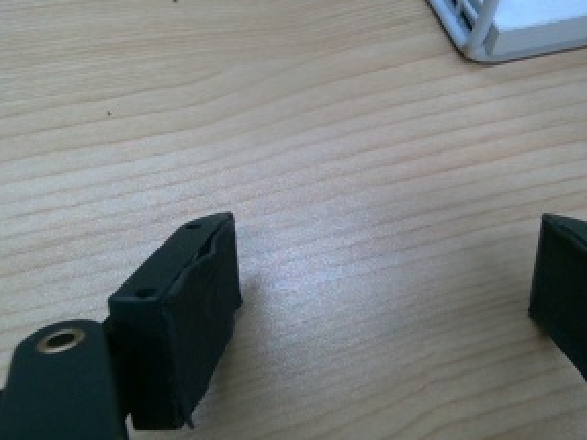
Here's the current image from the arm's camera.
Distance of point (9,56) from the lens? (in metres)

0.158 m.

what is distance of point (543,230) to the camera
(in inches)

3.2 in.

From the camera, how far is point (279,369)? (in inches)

3.9 in.

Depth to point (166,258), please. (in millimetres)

75 mm.

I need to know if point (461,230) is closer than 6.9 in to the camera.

Yes.

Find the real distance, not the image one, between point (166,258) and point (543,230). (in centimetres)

7.0 cm.

